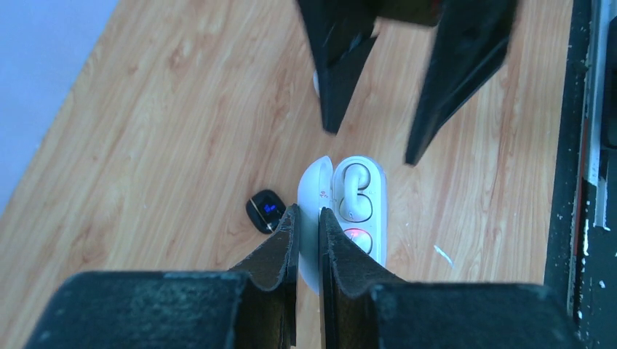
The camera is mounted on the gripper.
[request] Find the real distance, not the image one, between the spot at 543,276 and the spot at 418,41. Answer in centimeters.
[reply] 34.6 centimeters
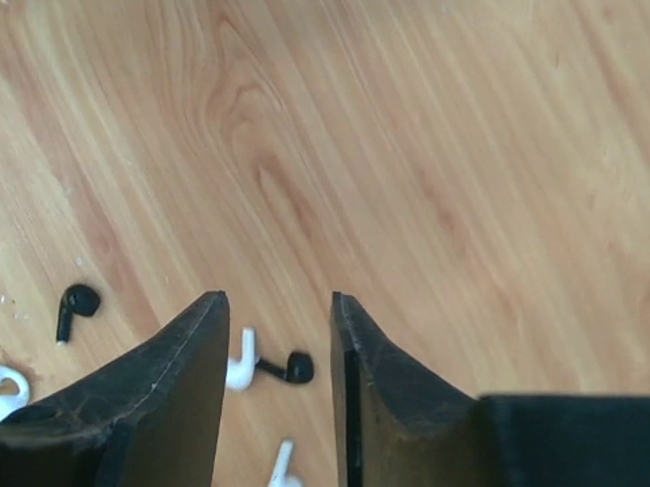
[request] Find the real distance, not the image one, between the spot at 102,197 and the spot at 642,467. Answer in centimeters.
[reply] 29.4 centimeters
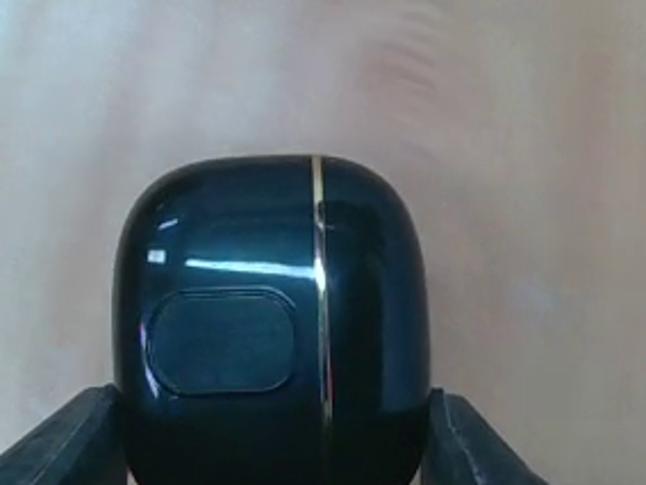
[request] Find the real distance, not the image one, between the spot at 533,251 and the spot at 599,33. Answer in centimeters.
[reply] 4.2 centimeters
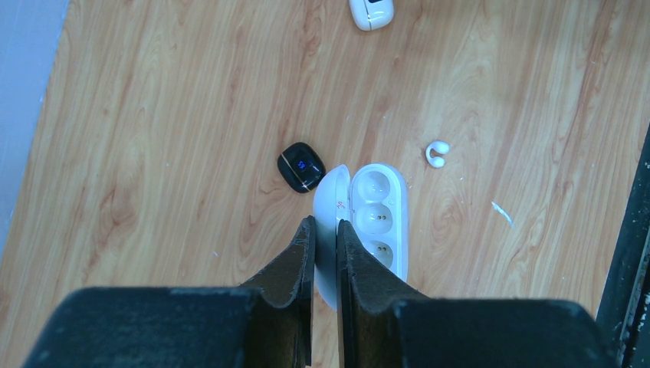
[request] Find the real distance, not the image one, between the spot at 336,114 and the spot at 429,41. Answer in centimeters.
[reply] 13.0 centimeters
